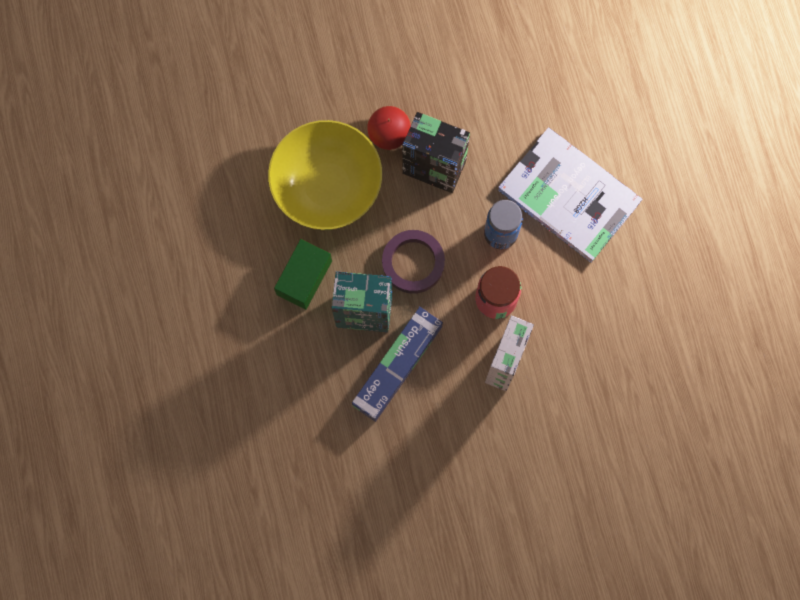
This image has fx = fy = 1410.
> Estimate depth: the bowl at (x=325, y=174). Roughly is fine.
The depth is 2.5 m.
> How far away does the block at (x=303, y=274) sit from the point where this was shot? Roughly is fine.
Looks like 2.4 m.
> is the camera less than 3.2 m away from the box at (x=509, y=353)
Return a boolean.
true
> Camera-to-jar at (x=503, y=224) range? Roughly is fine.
Estimated at 2.4 m.
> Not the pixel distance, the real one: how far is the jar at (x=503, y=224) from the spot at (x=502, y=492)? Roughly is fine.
roughly 0.5 m
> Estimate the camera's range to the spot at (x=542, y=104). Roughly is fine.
It's roughly 2.5 m from the lens.
